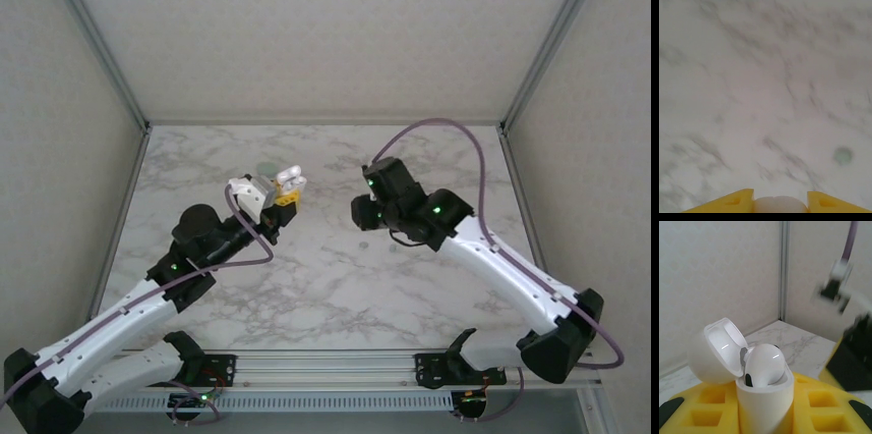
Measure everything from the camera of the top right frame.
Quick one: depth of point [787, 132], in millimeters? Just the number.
338
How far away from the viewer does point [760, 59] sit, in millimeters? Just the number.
379
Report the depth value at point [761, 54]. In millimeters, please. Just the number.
380
